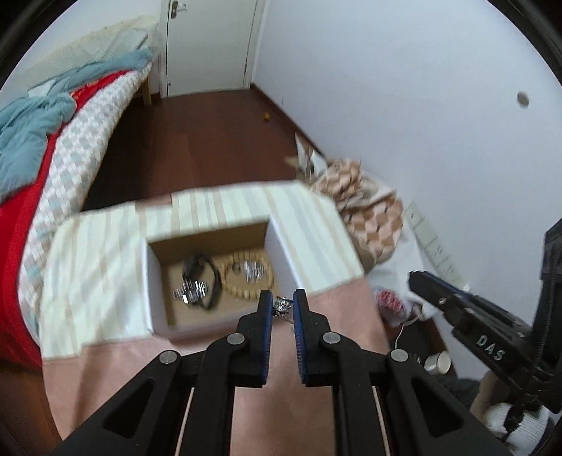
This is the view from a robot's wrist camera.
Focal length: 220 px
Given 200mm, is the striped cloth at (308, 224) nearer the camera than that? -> no
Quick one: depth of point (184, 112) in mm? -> 1499mm
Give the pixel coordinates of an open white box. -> (151, 278)
